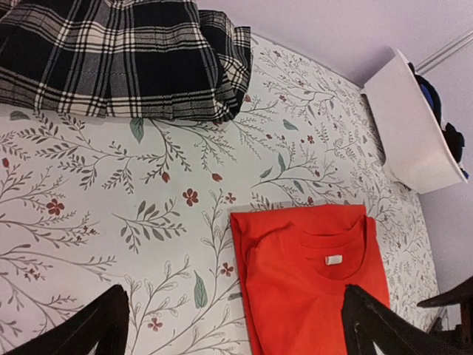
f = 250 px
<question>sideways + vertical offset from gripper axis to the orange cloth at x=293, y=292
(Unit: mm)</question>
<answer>59 mm to the right; 121 mm down</answer>
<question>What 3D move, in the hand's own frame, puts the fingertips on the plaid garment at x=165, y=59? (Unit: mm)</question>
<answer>66 mm to the left; 92 mm up; 179 mm forward</answer>
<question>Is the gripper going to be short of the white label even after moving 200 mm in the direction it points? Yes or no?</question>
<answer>no</answer>
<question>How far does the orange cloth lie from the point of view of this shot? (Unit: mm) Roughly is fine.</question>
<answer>233 mm</answer>
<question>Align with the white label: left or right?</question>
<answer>right</answer>
